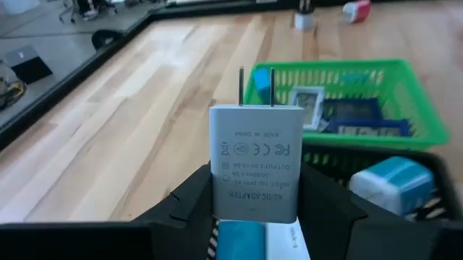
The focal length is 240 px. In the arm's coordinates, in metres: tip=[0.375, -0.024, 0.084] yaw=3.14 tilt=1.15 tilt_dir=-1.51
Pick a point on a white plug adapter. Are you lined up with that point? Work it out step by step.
White plug adapter: pixel (256, 170)
Where the gripper would land if lowered vertically: (255, 173)
Gap right in the image ≈ 0.001 m
Gap up in the image ≈ -0.011 m
Image right, in the arm's axes = (cos(yaw), sin(yaw)) = (cos(3.14), sin(3.14)) = (-1.000, 0.002)
Image up, in the arm's axes = (-sin(yaw), cos(yaw)) = (-0.002, -1.000)
Move = gap right × image right + gap up × image up = 0.001 × (-1.000, 0.002) + (-0.011) × (-0.002, -1.000) = (-0.001, 0.011) m
Goal = tip + move = (0.375, -0.024) + (-0.001, 0.011) = (0.374, -0.013) m
Length of the move = √((-0.001)² + 0.011²) = 0.011 m
Lined up (within 0.02 m)? 0.011 < 0.02, so yes
